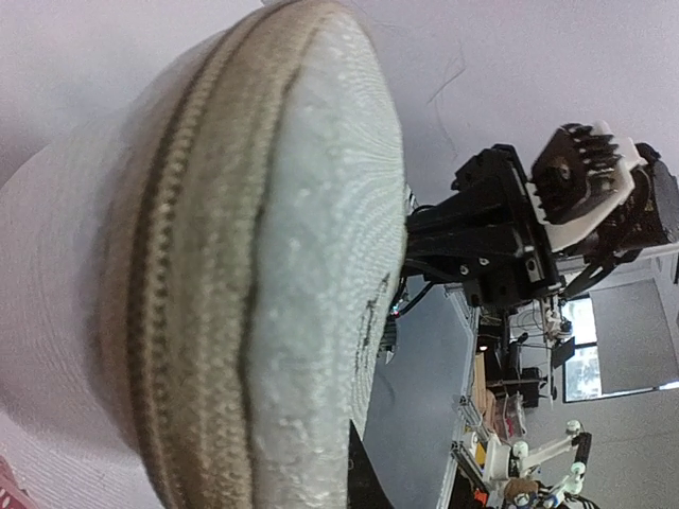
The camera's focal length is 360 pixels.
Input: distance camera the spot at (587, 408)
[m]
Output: It's 3.523m away.
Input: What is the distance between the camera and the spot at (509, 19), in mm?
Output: Close to 406mm.
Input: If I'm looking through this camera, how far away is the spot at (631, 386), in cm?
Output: It's 324.5cm away.
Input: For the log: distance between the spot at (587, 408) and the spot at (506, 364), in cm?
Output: About 226.7cm apart.
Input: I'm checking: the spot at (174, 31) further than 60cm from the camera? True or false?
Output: False
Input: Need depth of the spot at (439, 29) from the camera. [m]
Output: Around 0.453m.
